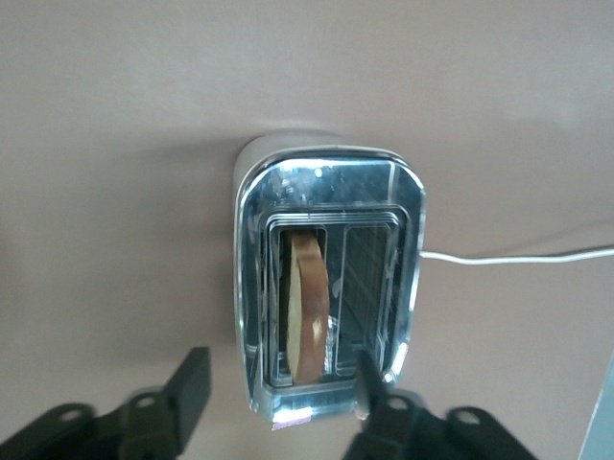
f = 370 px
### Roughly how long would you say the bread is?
11 cm.

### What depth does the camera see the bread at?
25 cm.

